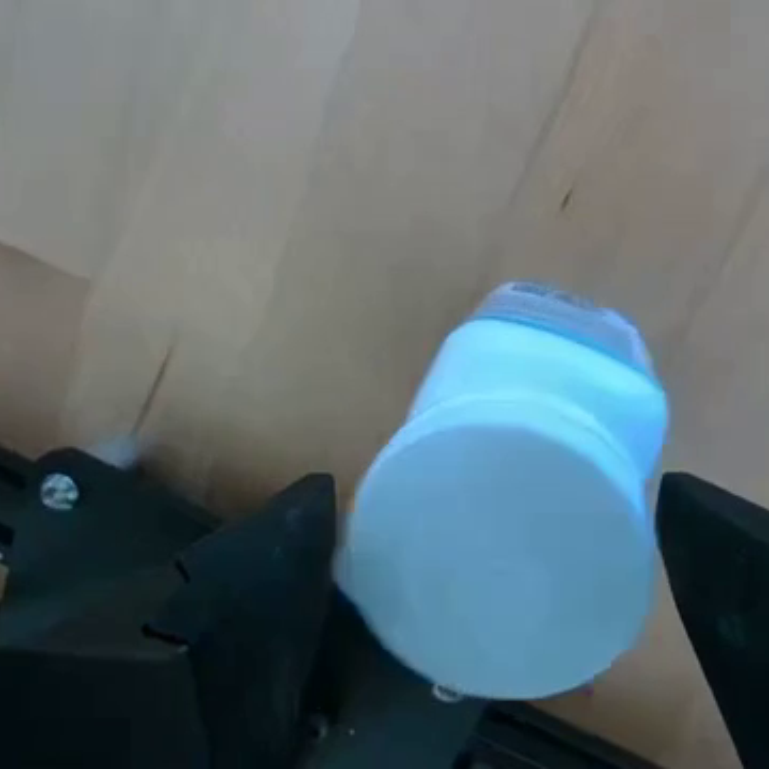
Distance, please: fingertips to the white bottle near (496, 565). Roughly is fine.
roughly 0.02 m
